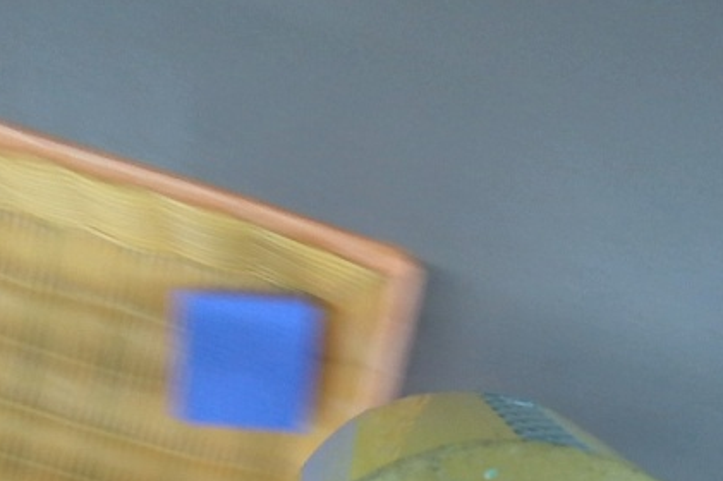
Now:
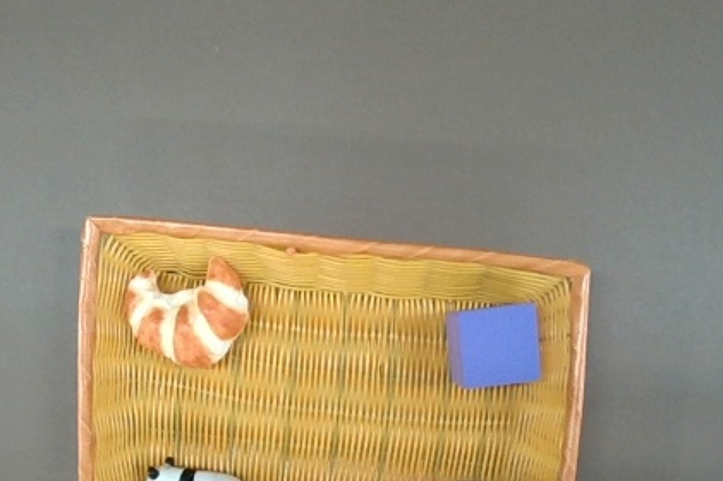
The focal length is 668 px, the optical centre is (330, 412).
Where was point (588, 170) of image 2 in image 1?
[476, 107]
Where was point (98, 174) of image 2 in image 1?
out of view
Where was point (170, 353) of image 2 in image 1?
out of view
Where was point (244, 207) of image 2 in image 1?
out of view
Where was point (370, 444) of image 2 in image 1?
[67, 463]
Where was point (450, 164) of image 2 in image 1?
[258, 45]
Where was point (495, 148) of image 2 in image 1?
[335, 35]
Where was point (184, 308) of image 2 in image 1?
out of view
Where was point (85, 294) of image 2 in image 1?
out of view
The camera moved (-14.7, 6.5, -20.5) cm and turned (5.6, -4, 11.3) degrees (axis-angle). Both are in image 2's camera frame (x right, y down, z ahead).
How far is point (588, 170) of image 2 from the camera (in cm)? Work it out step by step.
In image 1: (476, 107)
Lens distortion: small
With the camera's turn undone = (476, 107) rotated by (-5.6, 4, -11.3) degrees = (463, 152)
Disparity in x = 463 − 588 = -125 px
Pixels from centre = 463 − 330 = 133 px
Depth = (focal length × move right − pixels from centre × move ahead) ÷ disparity = (668 × (-14.7) − 133 × (-20.5)) ÷ (-125) = (-9819.6 − (-2726.5)) ÷ (-125) = -7093.1 ÷ (-125) = 56.7 cm
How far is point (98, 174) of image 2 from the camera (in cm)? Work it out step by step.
In image 1: out of view, so can't triangulate
Depth ≈ 56.8 cm
